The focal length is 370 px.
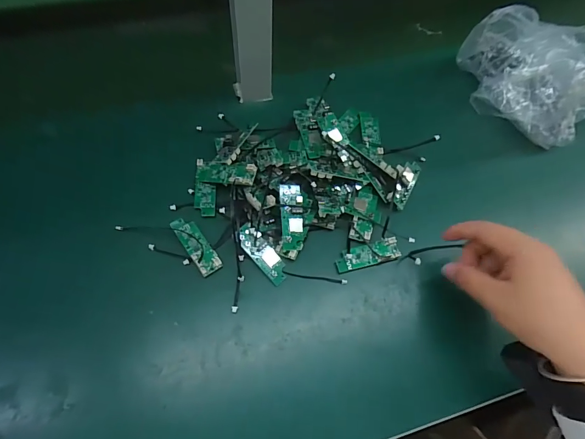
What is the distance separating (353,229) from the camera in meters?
0.403

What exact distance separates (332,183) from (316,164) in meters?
0.034

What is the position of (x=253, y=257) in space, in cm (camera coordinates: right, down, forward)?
(-4.0, 3.9, 37.8)

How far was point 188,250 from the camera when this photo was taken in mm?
380

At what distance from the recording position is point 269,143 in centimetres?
44.6

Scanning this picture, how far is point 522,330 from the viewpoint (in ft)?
0.951

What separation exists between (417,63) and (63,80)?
0.458m

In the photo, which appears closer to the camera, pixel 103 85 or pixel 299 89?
pixel 103 85

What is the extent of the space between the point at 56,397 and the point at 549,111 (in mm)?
613

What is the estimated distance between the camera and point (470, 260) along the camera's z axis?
1.178 ft

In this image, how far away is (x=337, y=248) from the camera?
39.7cm

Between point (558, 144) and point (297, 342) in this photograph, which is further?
point (558, 144)

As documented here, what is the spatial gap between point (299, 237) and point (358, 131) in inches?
6.73

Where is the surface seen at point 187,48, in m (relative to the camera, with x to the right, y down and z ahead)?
(-0.158, -0.259, 0.557)

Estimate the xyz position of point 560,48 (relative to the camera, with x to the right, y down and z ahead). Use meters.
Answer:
(0.320, -0.205, 0.440)

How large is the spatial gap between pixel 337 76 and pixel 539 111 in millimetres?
265

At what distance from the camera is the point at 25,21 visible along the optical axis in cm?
37.1

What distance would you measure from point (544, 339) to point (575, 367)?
0.94 inches

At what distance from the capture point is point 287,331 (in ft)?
1.181

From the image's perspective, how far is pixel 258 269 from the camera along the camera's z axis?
0.378m

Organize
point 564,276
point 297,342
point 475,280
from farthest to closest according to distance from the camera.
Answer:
point 297,342 > point 475,280 > point 564,276

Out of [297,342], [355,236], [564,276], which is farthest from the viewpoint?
[355,236]

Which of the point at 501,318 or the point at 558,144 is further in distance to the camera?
the point at 558,144
